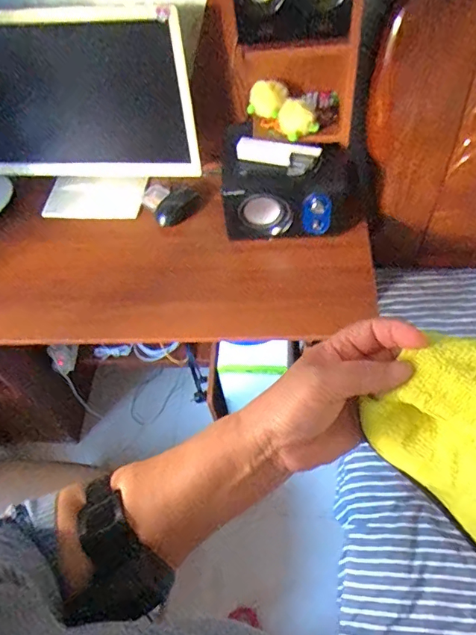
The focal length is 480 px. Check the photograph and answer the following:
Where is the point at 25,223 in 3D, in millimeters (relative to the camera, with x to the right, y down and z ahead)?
(-480, -212, 1080)

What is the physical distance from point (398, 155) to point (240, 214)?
1.034 ft

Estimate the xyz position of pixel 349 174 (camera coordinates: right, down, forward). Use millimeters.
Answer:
(216, -277, 924)

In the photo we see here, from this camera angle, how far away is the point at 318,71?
34.38 inches

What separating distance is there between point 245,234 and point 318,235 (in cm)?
14.9

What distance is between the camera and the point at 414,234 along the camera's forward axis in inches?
41.74

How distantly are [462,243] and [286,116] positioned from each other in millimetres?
561

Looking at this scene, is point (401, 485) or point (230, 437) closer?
point (230, 437)

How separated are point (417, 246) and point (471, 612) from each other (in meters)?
0.72

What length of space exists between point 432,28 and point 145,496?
81.0 cm

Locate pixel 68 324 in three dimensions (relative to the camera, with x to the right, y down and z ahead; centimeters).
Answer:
(-33.8, 1.4, 94.9)

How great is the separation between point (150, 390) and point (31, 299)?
2.394 feet

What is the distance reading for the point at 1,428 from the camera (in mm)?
1377

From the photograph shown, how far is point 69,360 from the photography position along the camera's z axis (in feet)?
4.38

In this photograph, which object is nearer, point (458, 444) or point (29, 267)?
point (458, 444)

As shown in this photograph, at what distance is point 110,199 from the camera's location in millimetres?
1177

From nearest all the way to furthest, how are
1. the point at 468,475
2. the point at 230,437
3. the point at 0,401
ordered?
the point at 468,475 → the point at 230,437 → the point at 0,401

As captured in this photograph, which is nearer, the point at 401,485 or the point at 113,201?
the point at 401,485

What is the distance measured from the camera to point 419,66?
0.80 metres

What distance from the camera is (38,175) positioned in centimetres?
112.4

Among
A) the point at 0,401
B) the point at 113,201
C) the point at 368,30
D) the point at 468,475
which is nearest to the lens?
the point at 468,475

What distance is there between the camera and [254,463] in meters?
0.34

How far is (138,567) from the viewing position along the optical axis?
1.073 ft
